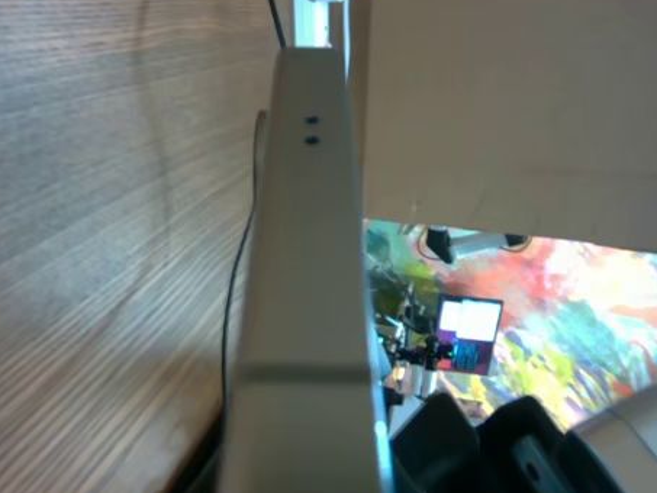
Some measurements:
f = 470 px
distance from camera to the spot at pixel 505,292 (inches)	95.7
spatial distance the spot at pixel 576,290 to the spot at pixel 621,361 (inches)	18.2
the spot at pixel 135,203 camera distance (inches)	11.7
the spot at pixel 180,392 camera depth (inches)	15.4
spatial distance the spot at pixel 505,292 to the spot at pixel 135,203 (inches)	93.8
deeper of the spot at pixel 621,361 and the spot at pixel 569,196	spot at pixel 621,361
more remote of the spot at pixel 576,290 and the spot at pixel 42,415	spot at pixel 576,290
